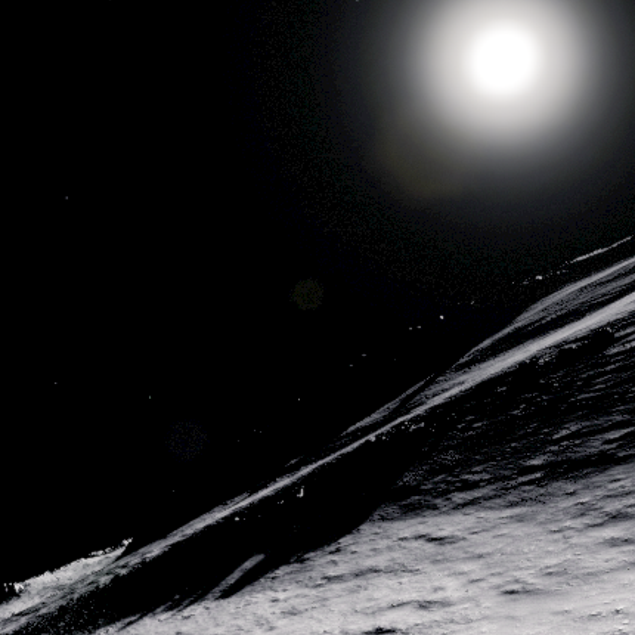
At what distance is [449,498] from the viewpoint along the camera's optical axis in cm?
1447

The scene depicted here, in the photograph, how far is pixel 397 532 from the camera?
13.6 metres

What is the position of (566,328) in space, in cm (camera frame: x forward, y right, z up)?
(3649, 1734, -110)

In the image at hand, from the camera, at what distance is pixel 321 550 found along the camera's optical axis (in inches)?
604

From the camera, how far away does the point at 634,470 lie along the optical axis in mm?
10683

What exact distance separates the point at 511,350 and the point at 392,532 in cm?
3067

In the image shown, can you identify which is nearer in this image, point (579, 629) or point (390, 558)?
point (579, 629)

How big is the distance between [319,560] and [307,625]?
5.17 m

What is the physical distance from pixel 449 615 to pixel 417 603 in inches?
43.7

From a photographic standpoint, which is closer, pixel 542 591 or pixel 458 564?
pixel 542 591

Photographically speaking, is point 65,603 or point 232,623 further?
point 65,603

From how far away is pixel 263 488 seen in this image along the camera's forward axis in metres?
37.2

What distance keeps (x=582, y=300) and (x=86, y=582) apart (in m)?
49.7

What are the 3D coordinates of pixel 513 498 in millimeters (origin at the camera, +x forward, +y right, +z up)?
(12351, 4836, -4653)

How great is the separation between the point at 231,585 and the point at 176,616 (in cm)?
216

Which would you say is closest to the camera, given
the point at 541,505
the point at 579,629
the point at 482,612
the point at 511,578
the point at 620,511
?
the point at 579,629

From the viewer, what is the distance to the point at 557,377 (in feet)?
68.7

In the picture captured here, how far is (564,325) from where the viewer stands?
40075mm

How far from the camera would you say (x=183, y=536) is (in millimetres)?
28206

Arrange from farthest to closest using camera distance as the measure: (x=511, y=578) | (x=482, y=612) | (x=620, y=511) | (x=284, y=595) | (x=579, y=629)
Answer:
(x=284, y=595) > (x=620, y=511) > (x=511, y=578) > (x=482, y=612) > (x=579, y=629)

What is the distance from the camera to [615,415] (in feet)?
46.3

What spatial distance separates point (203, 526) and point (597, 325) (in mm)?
24990

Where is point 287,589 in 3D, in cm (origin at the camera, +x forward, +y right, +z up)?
(1294, -92, -788)
